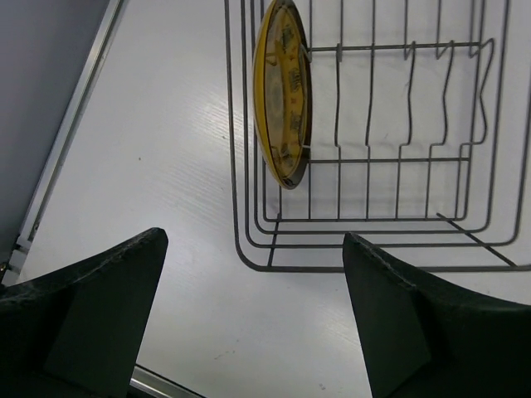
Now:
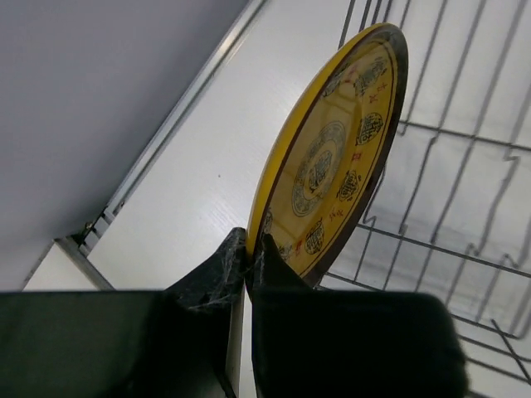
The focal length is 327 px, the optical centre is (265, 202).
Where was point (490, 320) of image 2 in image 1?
[436, 214]
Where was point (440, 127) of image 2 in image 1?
[340, 46]
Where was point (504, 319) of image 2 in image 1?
[446, 209]
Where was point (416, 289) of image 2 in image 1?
[367, 209]
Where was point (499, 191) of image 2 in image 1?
[408, 95]
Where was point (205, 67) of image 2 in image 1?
[90, 47]
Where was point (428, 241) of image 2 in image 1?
[363, 160]
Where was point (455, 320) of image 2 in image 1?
[407, 226]
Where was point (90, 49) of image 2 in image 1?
out of view
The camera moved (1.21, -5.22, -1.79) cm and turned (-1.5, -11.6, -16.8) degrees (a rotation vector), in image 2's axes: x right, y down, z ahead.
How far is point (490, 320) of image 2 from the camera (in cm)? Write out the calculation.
In image 1: (436, 214)
Lens distortion: small
With the camera's turn undone = (436, 214) rotated by (1.5, 11.6, 16.8) degrees = (518, 273)
Shift in y = 273 - 320 = -47 px
Pixels from centre = 273 - 202 = 71 px
Depth = (focal length * move down - pixels from centre * move ahead) / shift = (327 * (-5.22) - 71 * (-1.79)) / (-47) = (-1706.94 - (-127.09)) / (-47) = -1579.85 / (-47) = 33.6 cm
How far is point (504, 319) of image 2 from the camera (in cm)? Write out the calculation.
In image 1: (446, 209)
Lens distortion: small
With the camera's turn undone = (446, 209) rotated by (1.5, 11.6, 16.8) degrees = (533, 271)
Shift in y = 271 - 319 = -48 px
Pixels from centre = 271 - 202 = 69 px
Depth = (focal length * move down - pixels from centre * move ahead) / shift = (327 * (-5.22) - 69 * (-1.79)) / (-48) = (-1706.94 - (-123.51)) / (-48) = -1583.43 / (-48) = 33.0 cm
